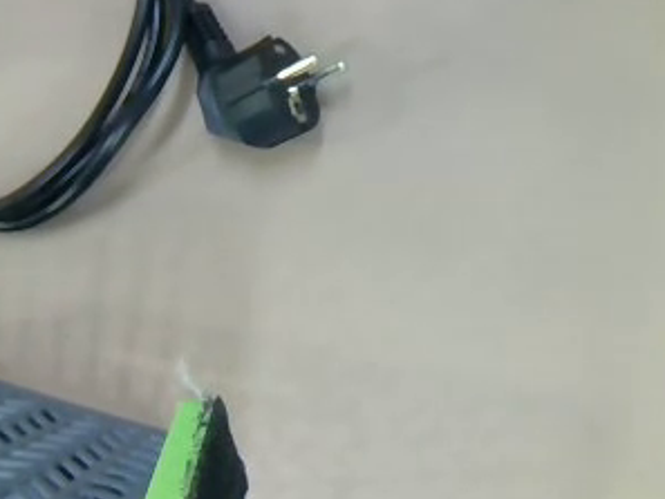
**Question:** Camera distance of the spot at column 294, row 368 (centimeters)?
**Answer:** ~31.9 cm

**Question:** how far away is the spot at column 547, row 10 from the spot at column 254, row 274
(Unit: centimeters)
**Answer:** ~15.2 cm

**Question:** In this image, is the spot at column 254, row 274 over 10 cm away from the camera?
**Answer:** yep

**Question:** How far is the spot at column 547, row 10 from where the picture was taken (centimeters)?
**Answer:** ~29.0 cm

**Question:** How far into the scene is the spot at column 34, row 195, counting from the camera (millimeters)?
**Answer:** ~315 mm

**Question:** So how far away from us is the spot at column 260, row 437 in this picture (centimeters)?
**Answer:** ~32.4 cm

